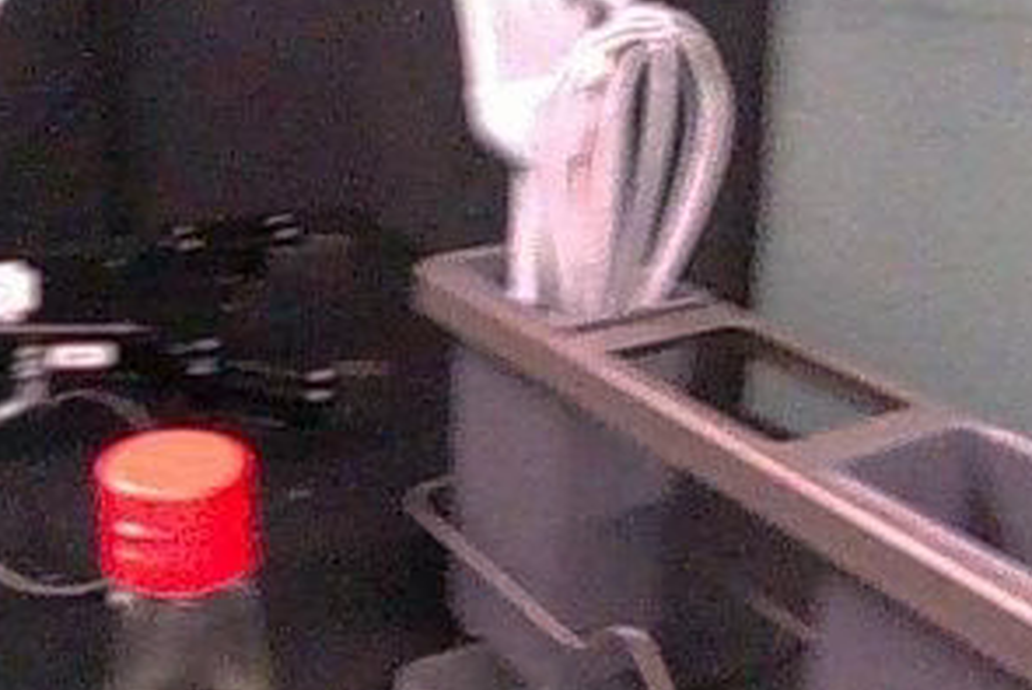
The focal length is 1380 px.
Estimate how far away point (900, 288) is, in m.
0.962
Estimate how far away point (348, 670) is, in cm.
49.2
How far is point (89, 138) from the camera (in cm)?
93.5
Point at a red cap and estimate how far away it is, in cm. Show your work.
Position in the image: (176, 492)
Edge pixels: (172, 432), (180, 597)
Size in pixels = sqrt((180 - 172)^2 + (597 - 432)^2) = 165 px
Actual size ≈ 3.4 cm
Distance from the camera = focal length * actual size / size in pixels = 1380 * 3.4 / 165 = 28.4 cm
